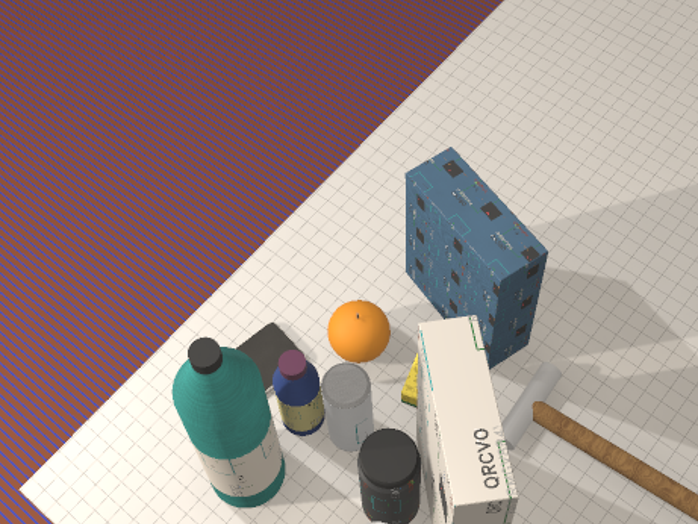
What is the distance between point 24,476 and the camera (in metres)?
1.948

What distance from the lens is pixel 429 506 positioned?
1170 mm

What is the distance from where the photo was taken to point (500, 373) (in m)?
1.258

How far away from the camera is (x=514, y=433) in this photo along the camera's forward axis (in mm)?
1192

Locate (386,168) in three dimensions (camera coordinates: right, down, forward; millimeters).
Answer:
(52, -127, 1419)

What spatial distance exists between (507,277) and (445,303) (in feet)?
0.629

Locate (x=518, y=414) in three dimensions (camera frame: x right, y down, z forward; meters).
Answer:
(0.193, 0.173, 1.202)

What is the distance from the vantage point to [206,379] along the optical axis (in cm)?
95.5

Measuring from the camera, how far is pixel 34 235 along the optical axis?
222.4 cm

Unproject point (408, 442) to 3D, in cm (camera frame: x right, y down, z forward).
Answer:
(5.9, 18.3, 106.5)

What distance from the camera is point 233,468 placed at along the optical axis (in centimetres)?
107.6

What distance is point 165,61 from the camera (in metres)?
2.463

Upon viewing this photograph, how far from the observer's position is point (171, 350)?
4.240ft
